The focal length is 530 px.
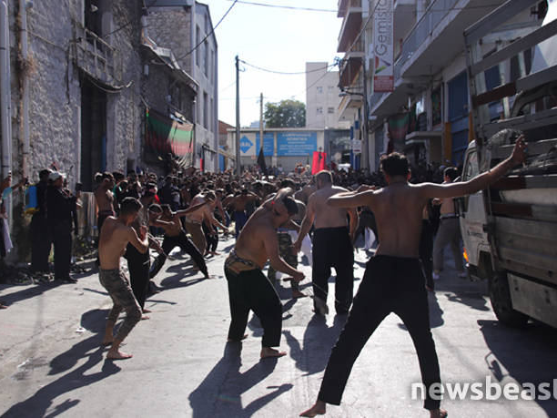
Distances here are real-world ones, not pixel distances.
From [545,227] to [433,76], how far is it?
56.0 ft

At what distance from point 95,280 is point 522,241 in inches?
269

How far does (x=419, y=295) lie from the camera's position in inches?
140

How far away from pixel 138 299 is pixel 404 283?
3.92 m

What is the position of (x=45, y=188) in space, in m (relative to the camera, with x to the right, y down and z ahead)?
(-3.91, -0.34, 8.76)

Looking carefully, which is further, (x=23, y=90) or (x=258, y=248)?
(x=23, y=90)

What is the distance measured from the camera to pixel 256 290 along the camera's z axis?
16.5 ft

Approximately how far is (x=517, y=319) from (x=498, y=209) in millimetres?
1282

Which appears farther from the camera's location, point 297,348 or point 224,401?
point 297,348

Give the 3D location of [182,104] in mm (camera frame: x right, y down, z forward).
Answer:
(-4923, -5361, 26916)

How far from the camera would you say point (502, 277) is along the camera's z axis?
565 cm

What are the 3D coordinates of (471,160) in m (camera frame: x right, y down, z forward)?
(2.65, -0.66, 7.31)

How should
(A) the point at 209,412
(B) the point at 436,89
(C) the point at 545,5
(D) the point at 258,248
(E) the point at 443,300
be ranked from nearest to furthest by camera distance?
1. (A) the point at 209,412
2. (D) the point at 258,248
3. (C) the point at 545,5
4. (E) the point at 443,300
5. (B) the point at 436,89

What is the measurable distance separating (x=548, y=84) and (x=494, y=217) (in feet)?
4.43

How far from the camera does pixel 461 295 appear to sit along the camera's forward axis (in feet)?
25.4

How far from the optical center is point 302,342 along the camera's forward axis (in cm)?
545

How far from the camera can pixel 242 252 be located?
16.5 ft

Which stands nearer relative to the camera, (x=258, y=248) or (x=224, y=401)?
(x=224, y=401)

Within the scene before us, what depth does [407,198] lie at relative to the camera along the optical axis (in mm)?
3641

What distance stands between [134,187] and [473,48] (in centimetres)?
783

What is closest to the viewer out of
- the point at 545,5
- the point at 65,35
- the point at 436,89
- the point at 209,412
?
the point at 209,412

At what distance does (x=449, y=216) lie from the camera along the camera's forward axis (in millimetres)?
8737

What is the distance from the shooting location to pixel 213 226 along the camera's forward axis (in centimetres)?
1208
